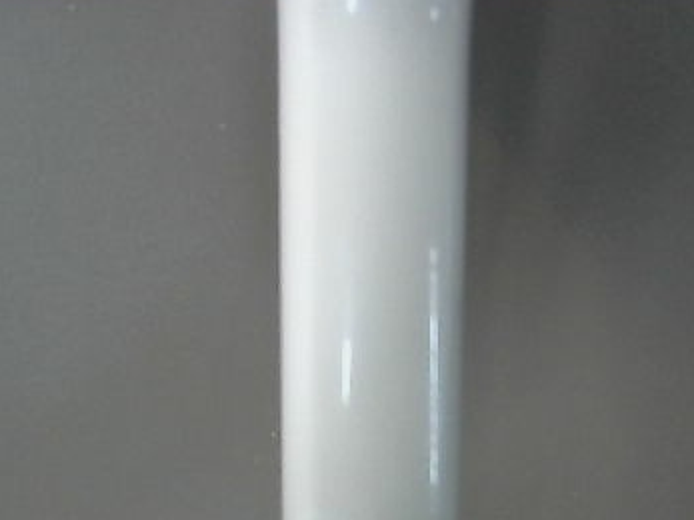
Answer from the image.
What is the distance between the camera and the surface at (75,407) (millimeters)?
218 mm

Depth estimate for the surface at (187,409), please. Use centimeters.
22.3 cm

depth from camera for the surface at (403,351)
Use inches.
4.9 in

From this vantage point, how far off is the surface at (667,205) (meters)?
0.219 m

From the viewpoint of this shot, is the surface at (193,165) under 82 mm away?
no

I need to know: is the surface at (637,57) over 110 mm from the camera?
yes

